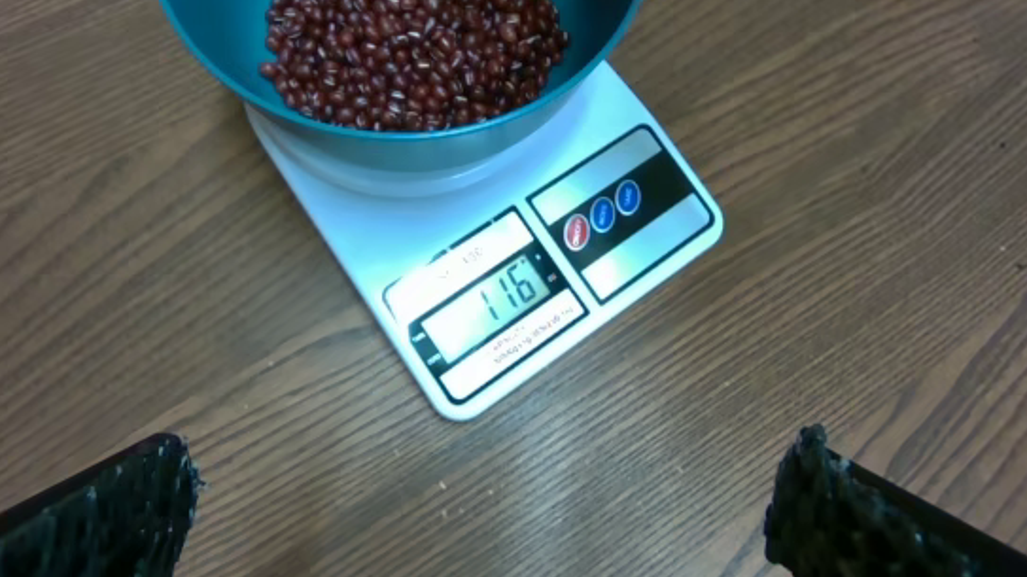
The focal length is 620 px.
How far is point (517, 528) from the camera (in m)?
0.244
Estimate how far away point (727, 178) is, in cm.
29.6
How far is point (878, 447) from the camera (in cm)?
26.2
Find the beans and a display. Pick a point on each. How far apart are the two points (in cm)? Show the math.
Beans: at (407, 16), depth ≈ 24.3 cm
Display: at (496, 296), depth ≈ 25.4 cm
Offset across the image ≈ 11.7 cm
Depth offset = 25.4 - 24.3 = 1.1 cm
Total distance = sqrt(offset across the image^2 + depth offset^2) = sqrt(11.7^2 + 1.1^2) = 11.8 cm
